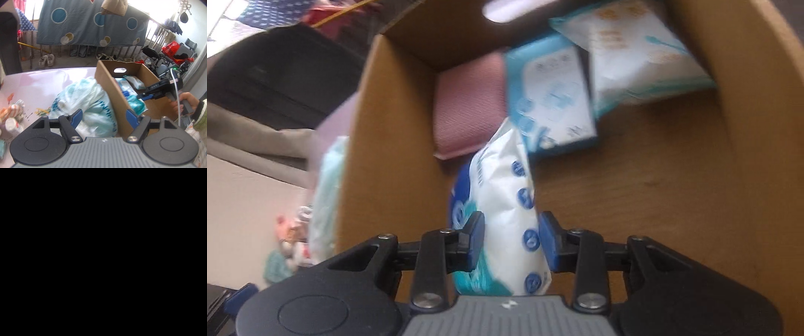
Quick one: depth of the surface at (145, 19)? In camera coordinates, the surface at (145, 19) has a depth of 1.149 m.
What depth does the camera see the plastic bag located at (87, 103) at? In this image, the depth of the plastic bag located at (87, 103) is roughly 0.252 m.
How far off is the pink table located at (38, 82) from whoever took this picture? The pink table located at (38, 82) sits 0.368 m from the camera.
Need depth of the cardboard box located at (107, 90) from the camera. The cardboard box located at (107, 90) sits 0.348 m from the camera.
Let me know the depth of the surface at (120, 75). The camera sees the surface at (120, 75) at a depth of 0.532 m.
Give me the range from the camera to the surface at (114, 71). The camera sees the surface at (114, 71) at a depth of 0.510 m.
